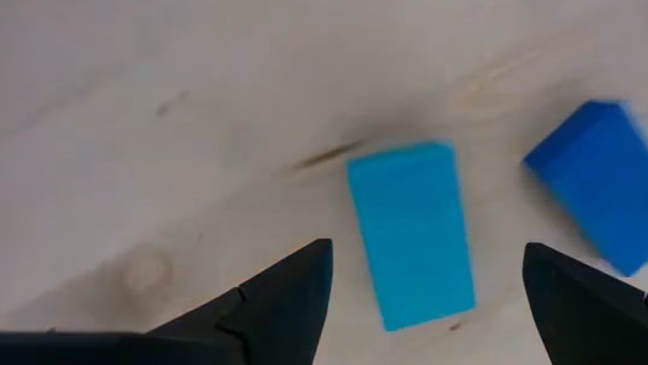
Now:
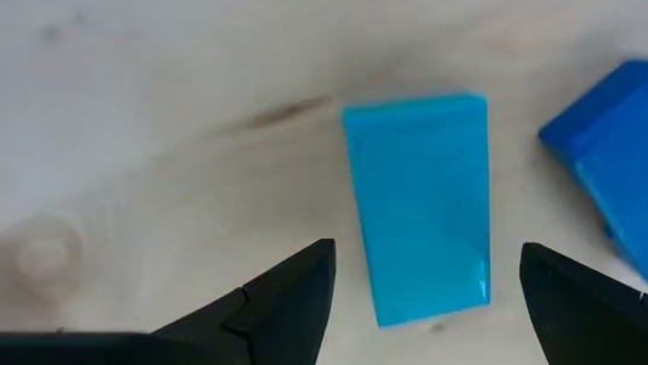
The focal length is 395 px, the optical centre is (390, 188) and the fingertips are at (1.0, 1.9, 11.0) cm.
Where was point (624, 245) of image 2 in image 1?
[598, 247]
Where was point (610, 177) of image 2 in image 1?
[580, 191]
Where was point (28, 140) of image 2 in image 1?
[141, 186]
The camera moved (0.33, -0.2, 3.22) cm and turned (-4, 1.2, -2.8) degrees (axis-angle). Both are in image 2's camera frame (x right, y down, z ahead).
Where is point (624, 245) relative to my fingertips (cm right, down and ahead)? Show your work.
Match in image 1: (598, 247)
Lens distortion: small
With the camera's turn undone = (598, 247) rotated by (4, -1.2, 2.8) degrees = (583, 228)
Disparity in x = 583 - 624 = -41 px
Pixels from centre = 583 - 390 = 193 px
Depth = (focal length * move right - pixels from centre * move ahead) / disparity = (395 * 0.33 - 193 * 3.22) / (-41) = (130.35 - 621.46) / (-41) = -491.11 / (-41) = 12.0 cm
Right of the camera = (x - centre x) * depth / focal length = (624 - 390) * 12.0 / 395 = 7.1 cm
Down from the camera = (y - centre y) * depth / focal length = (245 - 188) * 12.0 / 395 = 1.7 cm
From the fingertips = (right, down, depth) - fingertips = (7.1, 1.7, 12.0) - (1.0, 1.9, 11.0) = (6.1, -0.2, 1.0) cm
Between the fingers? no
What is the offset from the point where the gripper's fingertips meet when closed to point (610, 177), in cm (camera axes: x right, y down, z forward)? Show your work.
Match in image 1: (580, 191)
Lens distortion: small
With the camera's turn undone = (580, 191) rotated by (4, -1.2, 2.8) degrees = (570, 173)
Disparity in x = 570 - 610 = -40 px
Pixels from centre = 570 - 390 = 180 px
Depth = (focal length * move right - pixels from centre * move ahead) / disparity = (395 * 0.33 - 180 * 3.22) / (-40) = (130.35 - 579.6) / (-40) = -449.25 / (-40) = 11.2 cm
Right of the camera = (x - centre x) * depth / focal length = (610 - 390) * 11.2 / 395 = 6.2 cm
Down from the camera = (y - centre y) * depth / focal length = (177 - 188) * 11.2 / 395 = -0.3 cm
From the fingertips = (right, down, depth) - fingertips = (6.2, -0.3, 11.2) - (1.0, 1.9, 11.0) = (5.2, -2.2, 0.2) cm
Between the fingers? no
